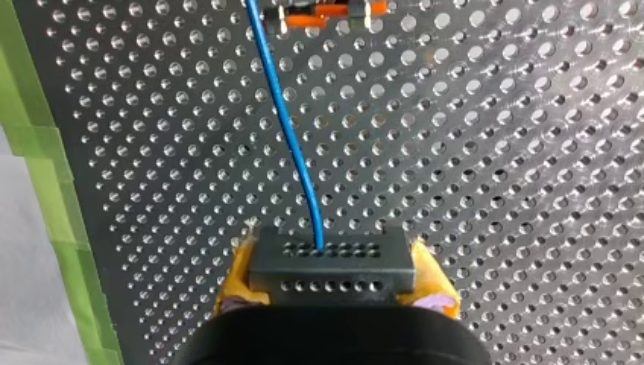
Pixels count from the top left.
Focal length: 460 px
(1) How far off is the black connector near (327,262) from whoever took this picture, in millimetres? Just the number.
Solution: 122
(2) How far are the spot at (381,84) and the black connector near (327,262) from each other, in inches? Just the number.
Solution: 7.9
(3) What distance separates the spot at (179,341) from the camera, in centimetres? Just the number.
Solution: 44.3
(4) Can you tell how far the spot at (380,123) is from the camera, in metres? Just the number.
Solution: 0.312
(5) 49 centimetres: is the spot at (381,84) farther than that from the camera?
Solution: No
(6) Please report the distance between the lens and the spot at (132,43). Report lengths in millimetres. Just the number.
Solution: 319
